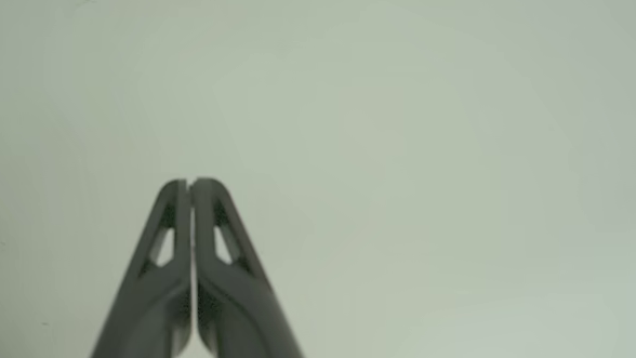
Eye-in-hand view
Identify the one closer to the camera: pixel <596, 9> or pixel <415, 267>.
pixel <596, 9>
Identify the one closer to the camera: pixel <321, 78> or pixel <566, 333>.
pixel <321, 78>
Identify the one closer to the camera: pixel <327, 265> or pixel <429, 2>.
pixel <429, 2>
